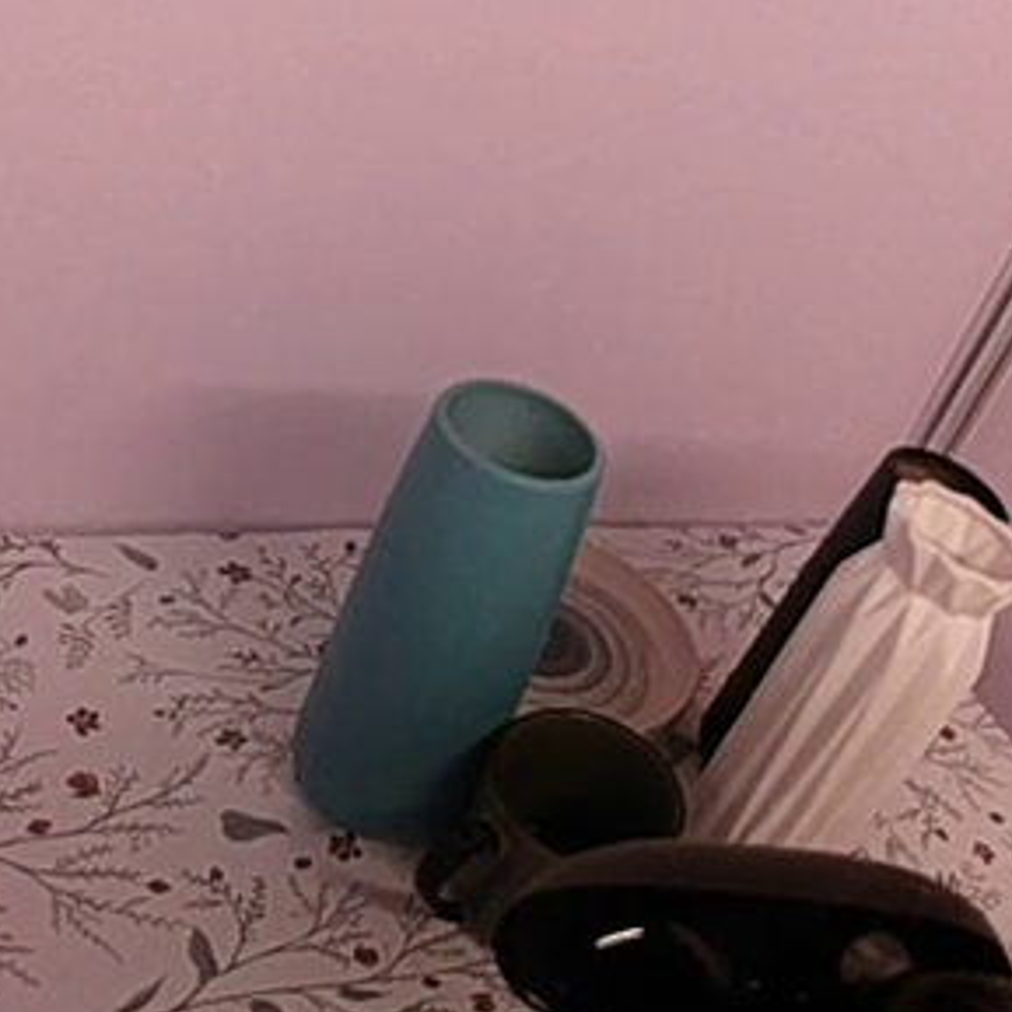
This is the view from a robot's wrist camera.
> With a dark bar growing down from the image's top, would the tall teal cup stay uncovered longer than the dark mug?
no
> When handing tools across in bottom-to-top image order, which of the dark mug or the tall teal cup passes over first?
the dark mug
